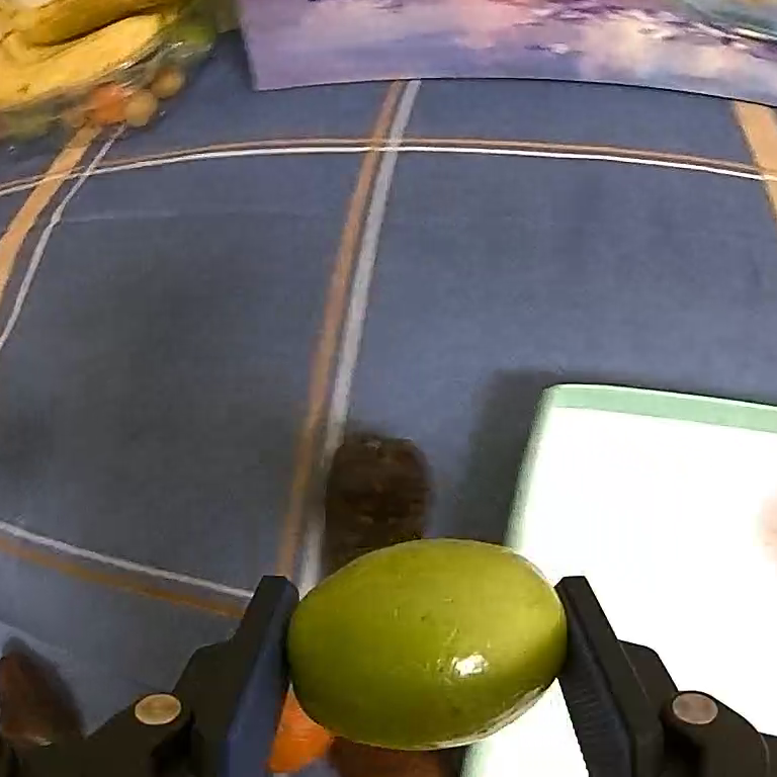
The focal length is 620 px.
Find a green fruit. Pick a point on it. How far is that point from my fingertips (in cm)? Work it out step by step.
Where the fingertips would meet: at (423, 602), depth ≈ 12.9 cm
Green fruit: at (429, 643), depth ≈ 8.9 cm
Ahead = object depth - fingertip depth = 8.9 - 12.9 = -4.0 cm
Right of the fingertips ≈ 0.1 cm
Down from the fingertips ≈ -0.5 cm
Total distance = √(ahead² + right² + down²) = √((-4.0)² + 0.1² + (-0.5)²) = 4.0 cm
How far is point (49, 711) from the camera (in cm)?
17.5
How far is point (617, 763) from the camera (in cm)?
7.2
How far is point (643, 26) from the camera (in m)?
0.267
